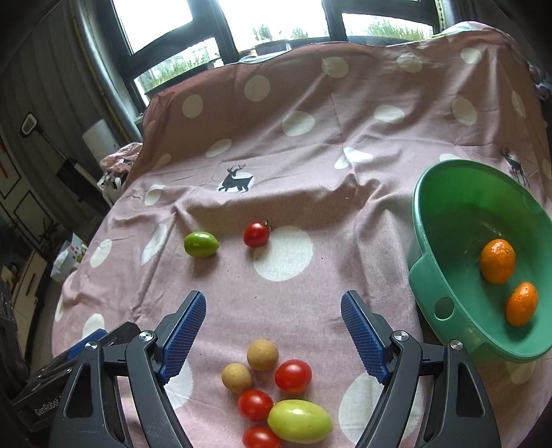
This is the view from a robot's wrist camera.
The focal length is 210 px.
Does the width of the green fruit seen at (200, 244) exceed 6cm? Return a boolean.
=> False
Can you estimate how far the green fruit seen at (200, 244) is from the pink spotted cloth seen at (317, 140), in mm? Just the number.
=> 278
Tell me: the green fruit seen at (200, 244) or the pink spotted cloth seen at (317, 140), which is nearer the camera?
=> green fruit
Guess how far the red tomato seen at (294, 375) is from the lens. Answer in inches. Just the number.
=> 5.1
